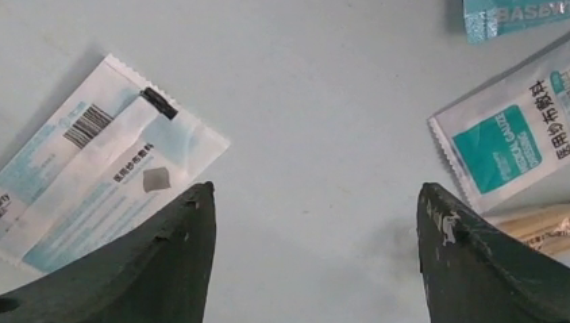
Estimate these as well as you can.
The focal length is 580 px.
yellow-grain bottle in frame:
nope
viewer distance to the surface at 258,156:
24.7 centimetres
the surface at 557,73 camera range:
24.0 centimetres
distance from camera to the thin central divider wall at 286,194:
can't see any thin central divider wall
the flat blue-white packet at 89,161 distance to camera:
23.8 centimetres
